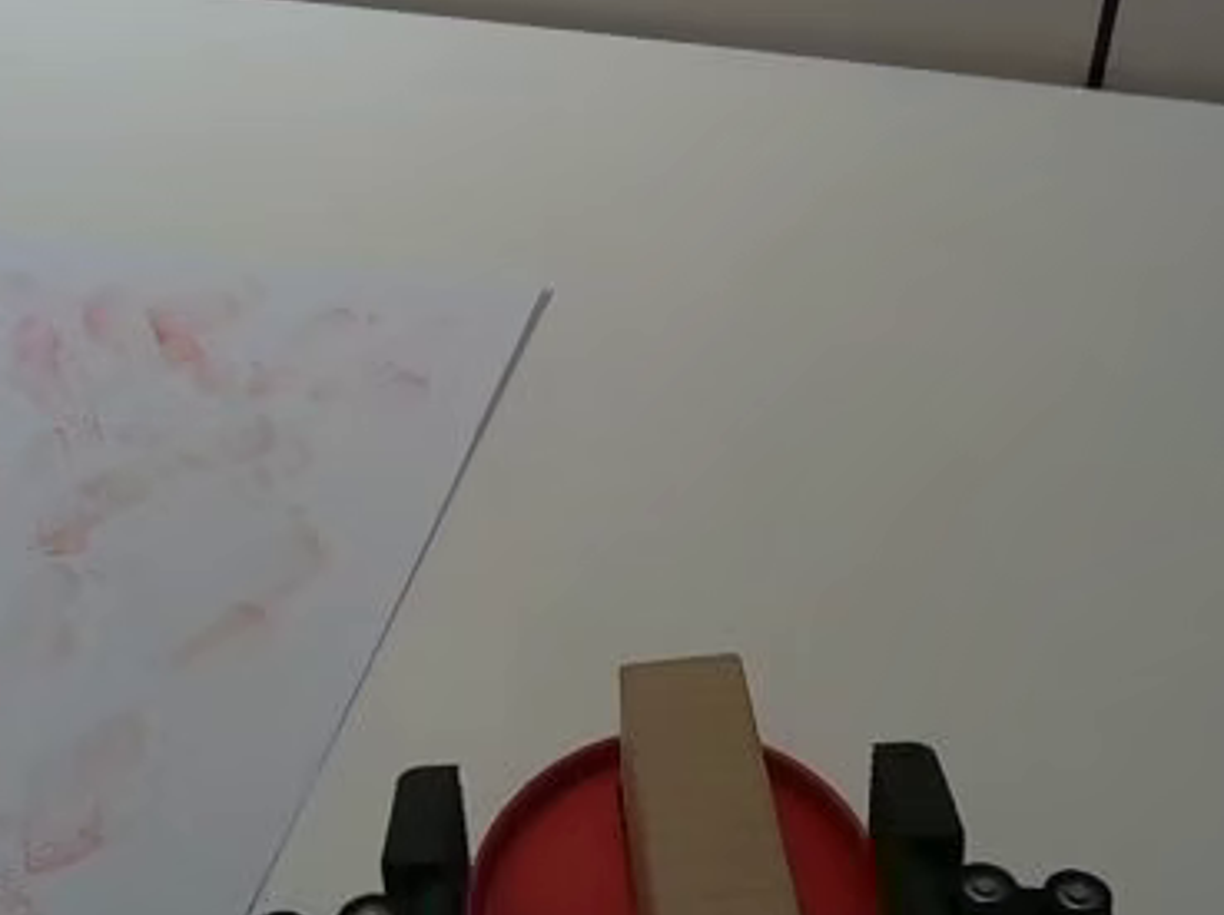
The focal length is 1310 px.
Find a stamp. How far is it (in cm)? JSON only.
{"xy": [704, 876], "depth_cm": 16.3}
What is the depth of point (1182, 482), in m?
0.277
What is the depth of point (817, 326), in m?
0.318
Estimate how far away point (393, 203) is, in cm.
36.4
